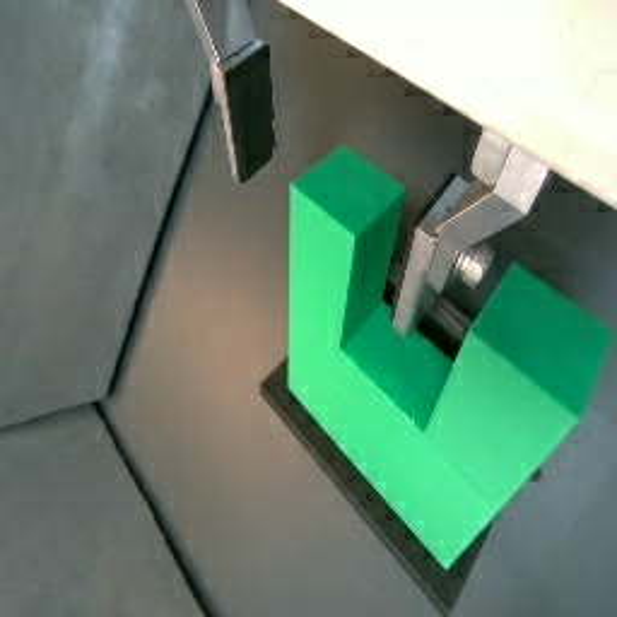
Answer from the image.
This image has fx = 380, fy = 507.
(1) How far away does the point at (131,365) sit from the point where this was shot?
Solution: 0.329 m
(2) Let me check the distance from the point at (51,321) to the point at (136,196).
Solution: 0.109 m
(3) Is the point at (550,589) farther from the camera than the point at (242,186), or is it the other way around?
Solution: the point at (242,186)
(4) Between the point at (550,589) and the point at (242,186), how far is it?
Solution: 0.244 m
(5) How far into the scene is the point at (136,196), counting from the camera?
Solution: 0.291 m
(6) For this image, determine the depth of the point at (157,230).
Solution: 0.301 m
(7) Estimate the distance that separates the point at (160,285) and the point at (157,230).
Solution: 0.035 m
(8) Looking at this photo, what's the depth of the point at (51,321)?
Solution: 0.309 m
